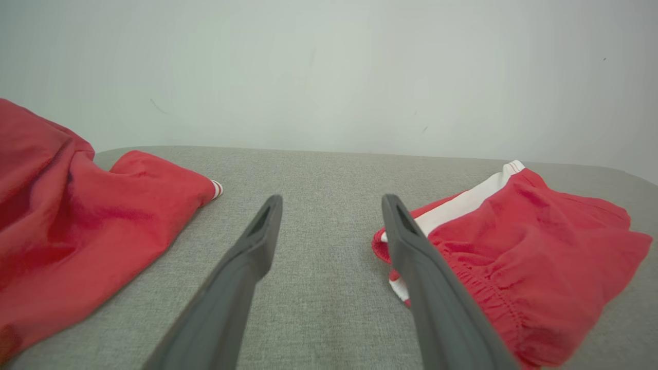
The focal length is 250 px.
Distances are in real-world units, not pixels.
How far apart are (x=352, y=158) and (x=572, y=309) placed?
28.0 centimetres

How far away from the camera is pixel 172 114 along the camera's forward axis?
505mm

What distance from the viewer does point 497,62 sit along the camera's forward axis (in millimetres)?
496

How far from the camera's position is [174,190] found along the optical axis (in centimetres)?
21.3

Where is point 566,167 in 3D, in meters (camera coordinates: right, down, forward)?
(0.418, -0.017, 0.419)

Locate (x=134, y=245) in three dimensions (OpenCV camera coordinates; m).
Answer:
(-0.143, 0.052, 0.185)

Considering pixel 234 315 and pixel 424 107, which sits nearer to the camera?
pixel 234 315

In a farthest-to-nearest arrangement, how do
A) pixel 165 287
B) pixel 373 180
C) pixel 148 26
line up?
pixel 148 26, pixel 373 180, pixel 165 287

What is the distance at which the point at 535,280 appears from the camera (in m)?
0.139

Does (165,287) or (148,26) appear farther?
(148,26)

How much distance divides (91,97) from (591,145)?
1.145 m

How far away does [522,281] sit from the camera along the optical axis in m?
0.138

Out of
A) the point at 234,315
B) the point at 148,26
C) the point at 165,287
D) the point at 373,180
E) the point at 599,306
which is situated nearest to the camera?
the point at 234,315

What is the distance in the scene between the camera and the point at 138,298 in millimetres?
163

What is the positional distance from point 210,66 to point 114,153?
0.221 m

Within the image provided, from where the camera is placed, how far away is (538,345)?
120 millimetres

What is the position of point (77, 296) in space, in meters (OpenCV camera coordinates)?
(-0.153, 0.074, 0.148)

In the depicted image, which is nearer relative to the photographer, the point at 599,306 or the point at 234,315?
the point at 234,315

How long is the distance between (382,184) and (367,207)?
0.188 feet

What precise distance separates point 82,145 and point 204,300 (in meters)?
0.291

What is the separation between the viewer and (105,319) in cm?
15.0

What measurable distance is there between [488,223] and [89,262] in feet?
0.977

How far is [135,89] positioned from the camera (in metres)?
0.477
